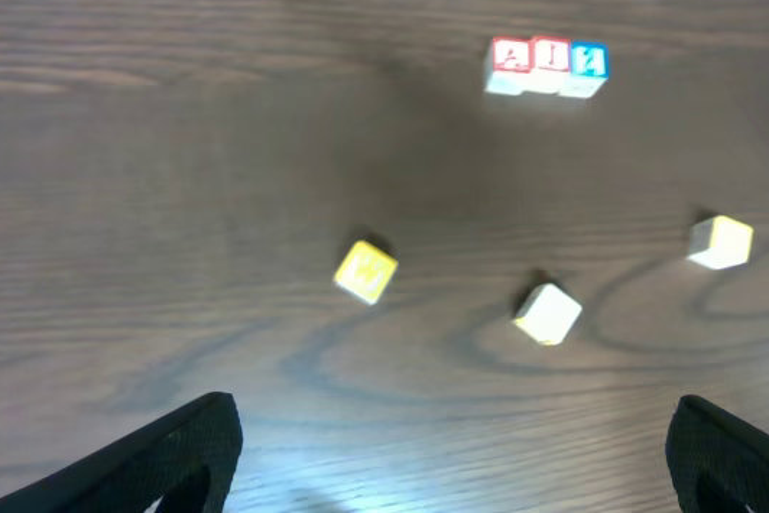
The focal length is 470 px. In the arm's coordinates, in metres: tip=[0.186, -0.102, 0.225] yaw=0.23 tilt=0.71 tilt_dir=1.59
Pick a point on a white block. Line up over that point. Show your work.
White block: pixel (722, 236)
Going straight down, the gripper lands at: (386, 379)
Error right in the image ≈ 0.245 m
Error up in the image ≈ 0.107 m
Image right, in the arm's axes = (cos(yaw), sin(yaw)) = (cos(0.23), sin(0.23)) = (0.974, 0.228)
Image up, in the arm's axes = (-sin(yaw), cos(yaw)) = (-0.228, 0.974)
Move = error right * image right + error up * image up = 0.245 * (0.974, 0.228) + 0.107 * (-0.228, 0.974) = (0.214, 0.160) m
New position = tip + move = (0.186, -0.102) + (0.214, 0.160) = (0.400, 0.058) m
Length of the move = sqrt(0.214^2 + 0.160^2) = 0.267 m
Lined up before moving (within 0.02 m)? 0.267 >= 0.02, so no
